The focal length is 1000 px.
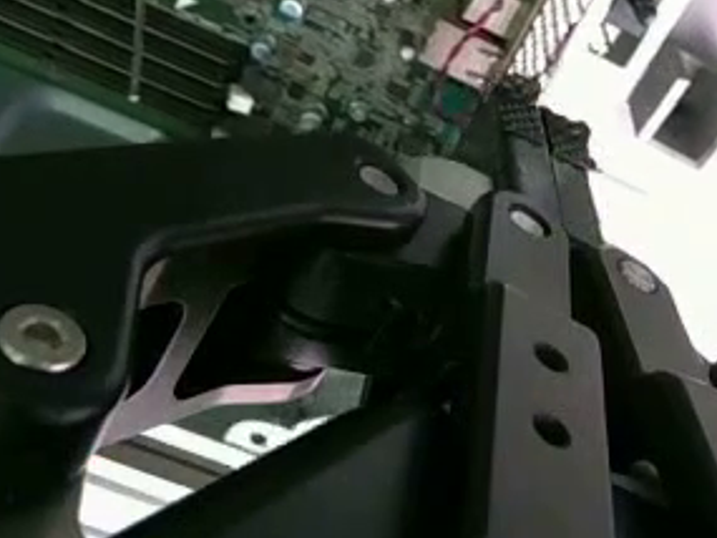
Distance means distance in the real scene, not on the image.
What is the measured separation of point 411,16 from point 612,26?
16.7 centimetres

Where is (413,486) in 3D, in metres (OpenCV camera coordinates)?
(0.005, 0.017, 0.081)

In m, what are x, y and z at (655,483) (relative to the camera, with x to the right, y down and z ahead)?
(0.028, 0.020, 0.094)

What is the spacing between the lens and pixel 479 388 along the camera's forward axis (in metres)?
0.085

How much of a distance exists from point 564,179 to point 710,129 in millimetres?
225

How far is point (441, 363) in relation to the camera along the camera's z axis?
0.102m

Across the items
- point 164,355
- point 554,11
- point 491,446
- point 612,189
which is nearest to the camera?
point 491,446

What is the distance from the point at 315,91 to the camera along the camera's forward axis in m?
0.373

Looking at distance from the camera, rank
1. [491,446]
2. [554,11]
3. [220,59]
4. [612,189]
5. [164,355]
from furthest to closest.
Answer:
1. [612,189]
2. [220,59]
3. [554,11]
4. [164,355]
5. [491,446]

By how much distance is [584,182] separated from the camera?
0.471 ft

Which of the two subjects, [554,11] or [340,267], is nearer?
[340,267]

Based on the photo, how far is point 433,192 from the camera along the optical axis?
0.128m

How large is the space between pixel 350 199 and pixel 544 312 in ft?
0.080

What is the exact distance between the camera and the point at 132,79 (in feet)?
1.219

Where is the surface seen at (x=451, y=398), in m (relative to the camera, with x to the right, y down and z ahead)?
(0.009, 0.012, 0.093)

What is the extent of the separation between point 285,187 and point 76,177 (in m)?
0.022

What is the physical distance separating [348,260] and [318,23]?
0.266 m

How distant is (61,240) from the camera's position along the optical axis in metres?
0.085

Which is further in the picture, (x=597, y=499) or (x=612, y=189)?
(x=612, y=189)

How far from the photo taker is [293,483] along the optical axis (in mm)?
76

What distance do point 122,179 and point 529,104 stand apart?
86 mm

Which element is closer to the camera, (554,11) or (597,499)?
(597,499)

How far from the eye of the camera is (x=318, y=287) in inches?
4.26
